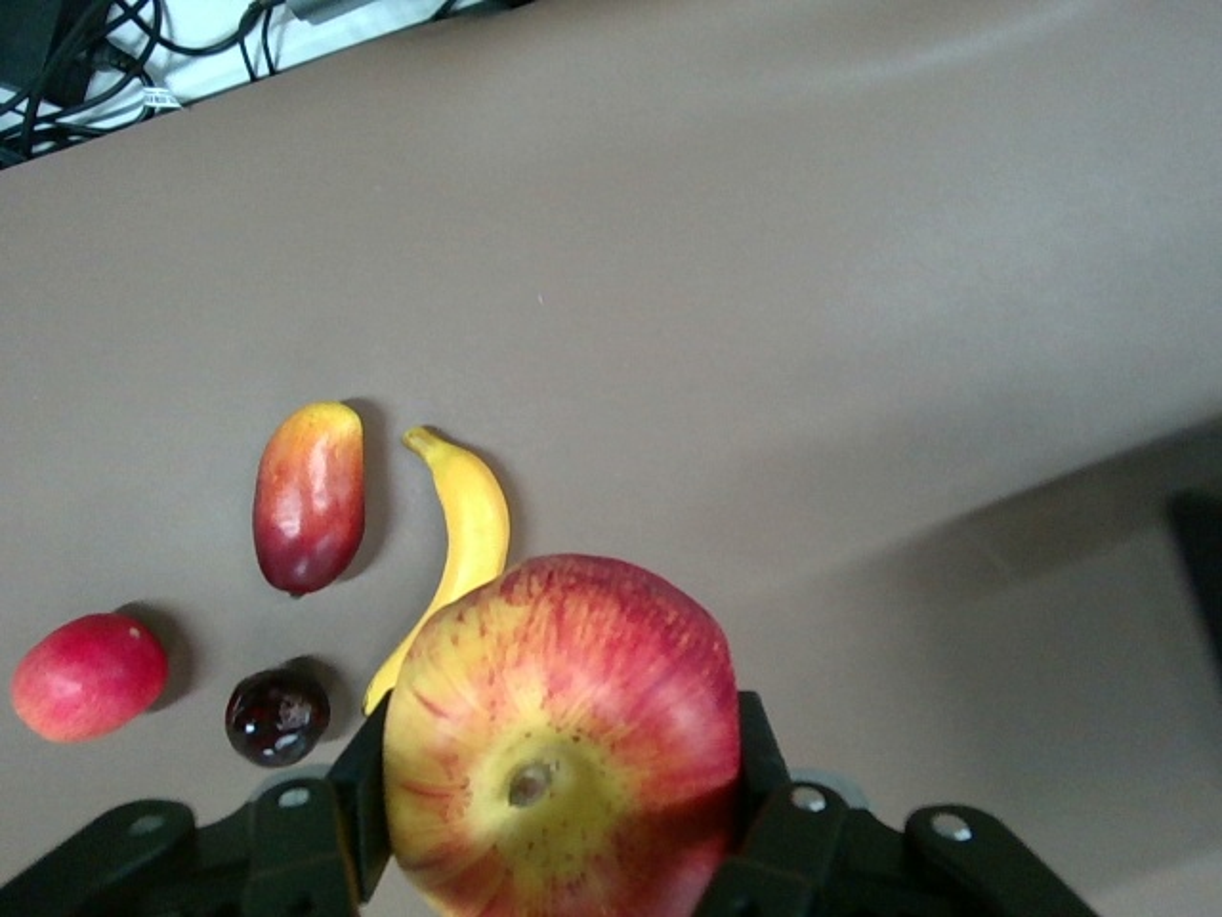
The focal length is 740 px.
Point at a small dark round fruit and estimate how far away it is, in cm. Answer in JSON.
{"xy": [277, 715], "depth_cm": 45.8}
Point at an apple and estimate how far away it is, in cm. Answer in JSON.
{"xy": [562, 734], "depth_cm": 12.0}
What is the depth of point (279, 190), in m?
0.48
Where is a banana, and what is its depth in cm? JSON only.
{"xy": [468, 488], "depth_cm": 45.7}
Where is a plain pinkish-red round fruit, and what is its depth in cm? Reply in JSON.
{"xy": [96, 673], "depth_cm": 45.0}
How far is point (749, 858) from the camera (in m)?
0.09
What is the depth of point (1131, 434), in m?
0.47
